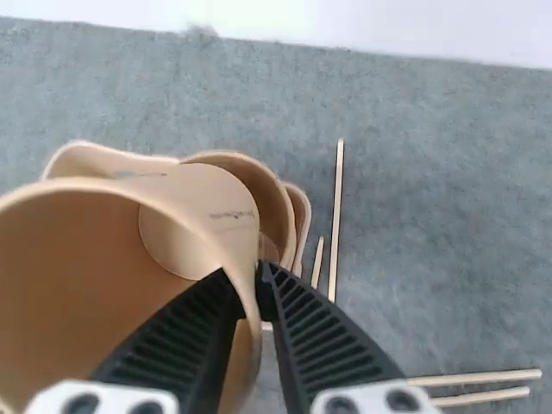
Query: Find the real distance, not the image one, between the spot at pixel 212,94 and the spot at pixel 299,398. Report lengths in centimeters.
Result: 38.0
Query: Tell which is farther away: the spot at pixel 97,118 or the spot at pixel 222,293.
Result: spot at pixel 97,118
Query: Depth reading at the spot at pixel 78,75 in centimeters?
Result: 43.2
